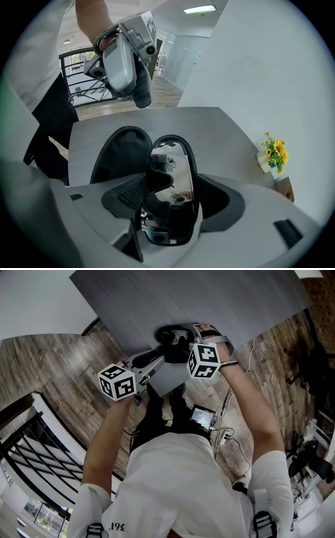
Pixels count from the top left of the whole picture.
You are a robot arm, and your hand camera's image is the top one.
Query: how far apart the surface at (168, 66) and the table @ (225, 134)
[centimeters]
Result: That's roughly 416.3 cm.
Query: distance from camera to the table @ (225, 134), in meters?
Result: Its depth is about 0.314 m.
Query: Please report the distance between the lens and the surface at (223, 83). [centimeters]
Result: About 46.5 cm from the camera.
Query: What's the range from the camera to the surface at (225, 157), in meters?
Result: It's 0.223 m away.
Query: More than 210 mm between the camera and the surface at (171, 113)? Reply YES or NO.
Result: YES
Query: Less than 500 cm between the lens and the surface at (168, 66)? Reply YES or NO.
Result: YES
